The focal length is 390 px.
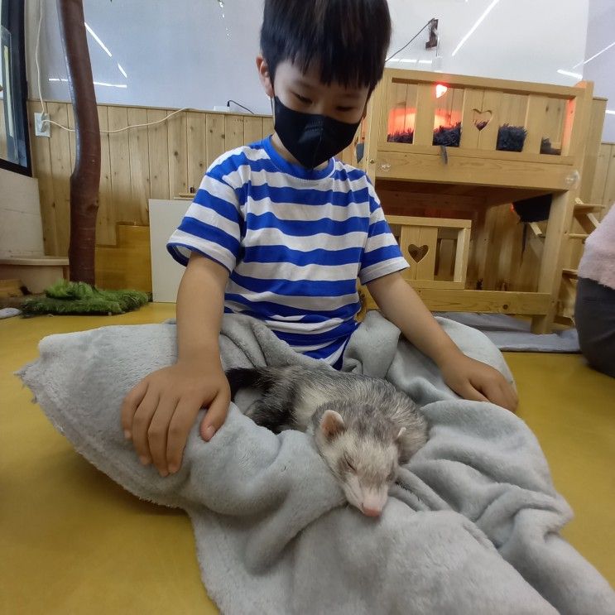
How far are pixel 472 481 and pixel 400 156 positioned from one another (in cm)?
119

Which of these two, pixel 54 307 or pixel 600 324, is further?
pixel 54 307

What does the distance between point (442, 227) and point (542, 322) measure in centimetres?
55

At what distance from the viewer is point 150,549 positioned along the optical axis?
1.30 feet

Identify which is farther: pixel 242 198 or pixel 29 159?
pixel 29 159

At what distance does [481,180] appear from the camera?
1.37 meters

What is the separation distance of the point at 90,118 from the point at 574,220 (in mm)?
2402

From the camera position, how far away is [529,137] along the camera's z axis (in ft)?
4.49

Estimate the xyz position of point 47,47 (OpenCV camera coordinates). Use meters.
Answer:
(-1.57, -1.57, 2.33)

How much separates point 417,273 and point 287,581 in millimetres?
1222

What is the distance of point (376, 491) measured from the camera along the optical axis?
364 mm

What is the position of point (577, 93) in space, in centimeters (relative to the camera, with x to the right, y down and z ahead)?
(95, -75, 136)

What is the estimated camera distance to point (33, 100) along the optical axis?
91.6 inches

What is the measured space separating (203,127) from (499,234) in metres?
1.86

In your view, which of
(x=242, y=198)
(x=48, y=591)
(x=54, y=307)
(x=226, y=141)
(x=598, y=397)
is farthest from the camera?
(x=226, y=141)

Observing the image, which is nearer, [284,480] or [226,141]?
[284,480]

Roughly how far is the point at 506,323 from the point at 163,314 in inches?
59.3

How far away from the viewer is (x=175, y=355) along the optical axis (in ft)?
1.63

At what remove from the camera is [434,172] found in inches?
53.3

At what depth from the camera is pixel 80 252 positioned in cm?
193

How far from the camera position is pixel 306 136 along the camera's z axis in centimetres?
61

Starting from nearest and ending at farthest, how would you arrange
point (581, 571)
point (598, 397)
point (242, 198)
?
point (581, 571) < point (242, 198) < point (598, 397)

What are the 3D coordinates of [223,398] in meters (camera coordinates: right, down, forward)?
(-0.09, 0.10, 0.43)
